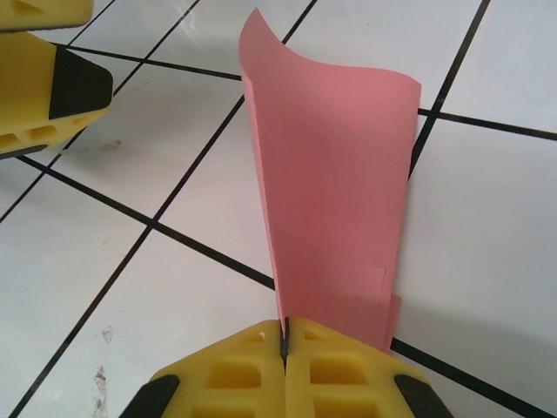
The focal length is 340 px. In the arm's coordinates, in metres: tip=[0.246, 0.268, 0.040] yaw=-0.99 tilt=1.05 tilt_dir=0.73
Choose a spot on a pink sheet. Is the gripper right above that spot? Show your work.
Pink sheet: pixel (333, 126)
Going straight down, the gripper lands at: (309, 359)
Error right in the picture: about 0.020 m
Error up in the picture: about 0.097 m
Picture right, in the arm's axes = (cos(yaw), sin(yaw)) = (cos(-0.99), sin(-0.99)) = (0.549, -0.836)
Picture up, in the arm's axes = (-sin(yaw), cos(yaw)) = (0.836, 0.549)
Move = error right * picture right + error up * picture up = 0.020 * (0.549, -0.836) + 0.097 * (0.836, 0.549) = (0.092, 0.037) m
Goal = tip + move = (0.246, 0.268) + (0.092, 0.037) = (0.338, 0.305) m
Distance to move = sqrt(0.092^2 + 0.037^2) = 0.099 m
Lined up (within 0.02 m)? 0.099 >= 0.02, so no
